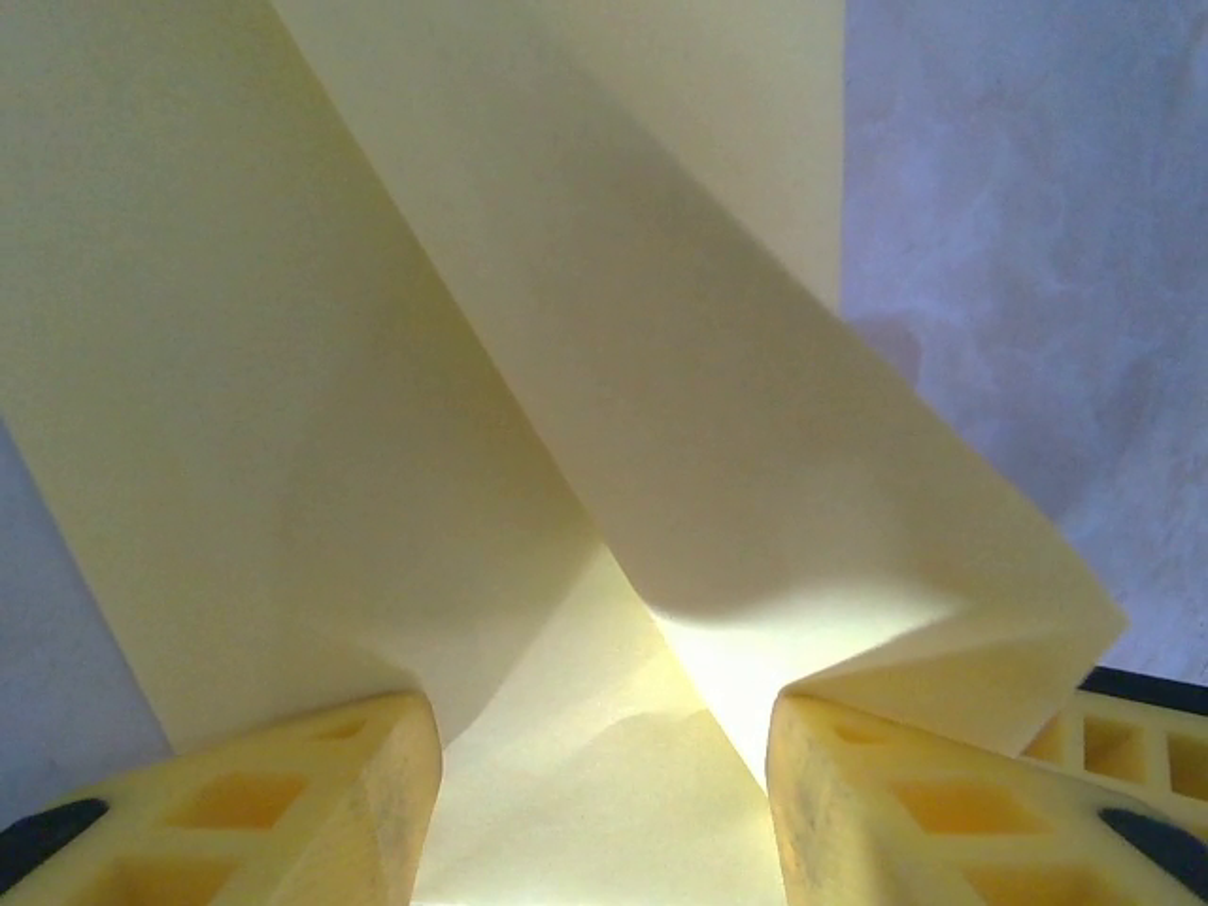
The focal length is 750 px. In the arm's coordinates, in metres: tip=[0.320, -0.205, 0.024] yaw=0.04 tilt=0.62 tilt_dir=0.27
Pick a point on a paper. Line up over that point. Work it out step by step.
Paper: pixel (308, 499)
Going straight down, the gripper lands at: (569, 703)
Gap right in the image ≈ -0.029 m
Gap up in the image ≈ 0.034 m
Image right, in the arm's axes = (cos(yaw), sin(yaw)) = (cos(0.04), sin(0.04)) = (0.999, 0.040)
Image up, in the arm's axes = (-sin(yaw), cos(yaw)) = (-0.040, 0.999)
Move = gap right · image right + gap up · image up = -0.029 · (0.999, 0.040) + 0.034 · (-0.040, 0.999) = (-0.030, 0.033) m
New position = tip + move = (0.320, -0.205) + (-0.030, 0.033) = (0.290, -0.172) m
Length of the move = √((-0.030)² + 0.033²) = 0.045 m
Already lined up (within 0.02 m)? 0.045 ≥ 0.02, so no
